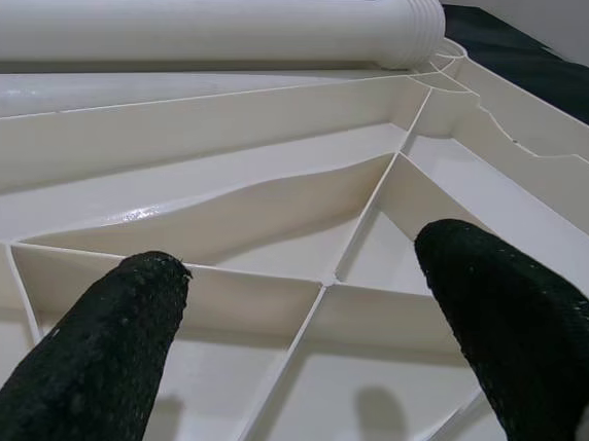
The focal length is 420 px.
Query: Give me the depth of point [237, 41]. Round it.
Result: 26 cm
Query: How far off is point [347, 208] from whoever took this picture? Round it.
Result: 23 cm
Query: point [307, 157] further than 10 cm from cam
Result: yes
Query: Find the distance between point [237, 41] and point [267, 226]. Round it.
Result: 13 cm
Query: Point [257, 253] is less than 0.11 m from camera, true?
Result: no
